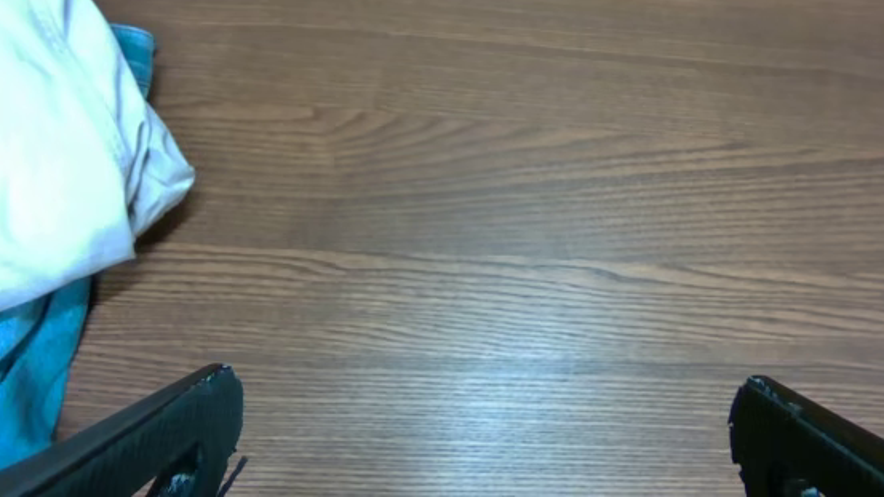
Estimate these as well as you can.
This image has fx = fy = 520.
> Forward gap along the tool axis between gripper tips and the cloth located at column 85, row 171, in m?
0.189 m.
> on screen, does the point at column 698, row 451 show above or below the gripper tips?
Below.
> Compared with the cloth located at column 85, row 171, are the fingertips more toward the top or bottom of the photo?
Bottom.
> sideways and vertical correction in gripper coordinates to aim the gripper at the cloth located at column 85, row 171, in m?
Left by 0.220 m and down by 0.032 m.
